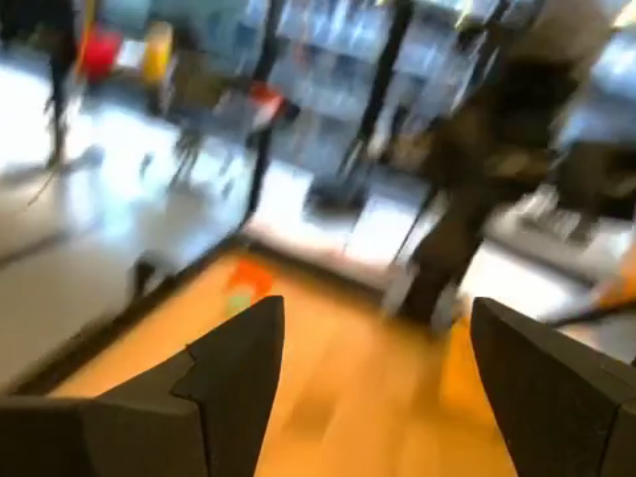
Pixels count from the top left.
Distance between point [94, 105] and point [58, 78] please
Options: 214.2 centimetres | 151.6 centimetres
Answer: 151.6 centimetres
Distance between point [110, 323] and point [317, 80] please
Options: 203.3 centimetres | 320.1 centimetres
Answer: 320.1 centimetres
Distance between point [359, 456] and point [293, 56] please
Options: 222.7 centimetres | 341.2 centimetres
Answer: 341.2 centimetres
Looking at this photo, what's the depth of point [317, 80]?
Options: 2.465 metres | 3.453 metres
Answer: 3.453 metres
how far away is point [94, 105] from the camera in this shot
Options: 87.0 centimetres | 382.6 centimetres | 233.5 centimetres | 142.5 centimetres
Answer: 382.6 centimetres
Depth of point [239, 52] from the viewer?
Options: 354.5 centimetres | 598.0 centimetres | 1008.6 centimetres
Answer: 354.5 centimetres
